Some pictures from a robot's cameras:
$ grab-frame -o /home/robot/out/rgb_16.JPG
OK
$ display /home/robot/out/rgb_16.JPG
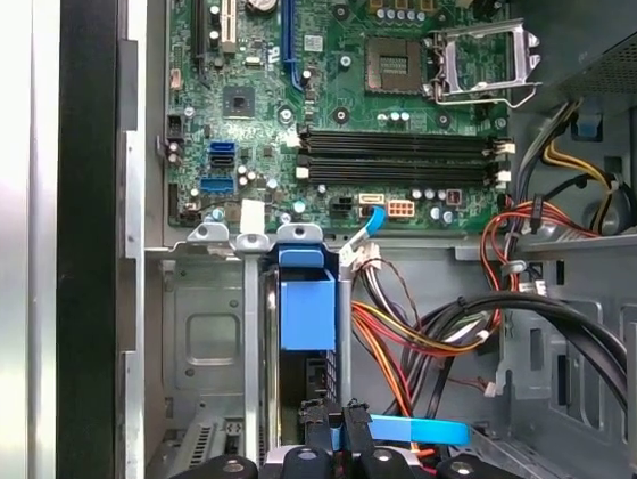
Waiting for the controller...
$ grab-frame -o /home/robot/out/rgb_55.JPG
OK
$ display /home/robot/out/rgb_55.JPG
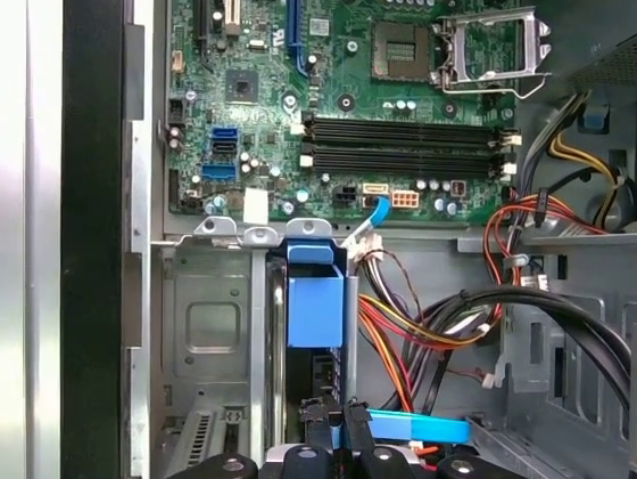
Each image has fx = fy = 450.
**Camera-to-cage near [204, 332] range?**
315 millimetres

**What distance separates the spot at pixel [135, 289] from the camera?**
150 millimetres

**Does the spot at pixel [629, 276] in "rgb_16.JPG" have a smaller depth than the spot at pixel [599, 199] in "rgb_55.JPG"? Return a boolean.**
true

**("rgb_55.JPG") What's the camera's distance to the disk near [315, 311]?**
170 millimetres

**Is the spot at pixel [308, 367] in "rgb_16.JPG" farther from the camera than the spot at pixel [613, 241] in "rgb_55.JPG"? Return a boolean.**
false

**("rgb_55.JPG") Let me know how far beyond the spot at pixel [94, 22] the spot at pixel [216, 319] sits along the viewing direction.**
172 millimetres

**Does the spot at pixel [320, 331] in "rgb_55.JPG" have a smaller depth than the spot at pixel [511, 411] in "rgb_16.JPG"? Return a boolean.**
true

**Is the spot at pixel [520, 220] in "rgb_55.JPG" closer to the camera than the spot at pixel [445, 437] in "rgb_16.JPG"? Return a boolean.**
false

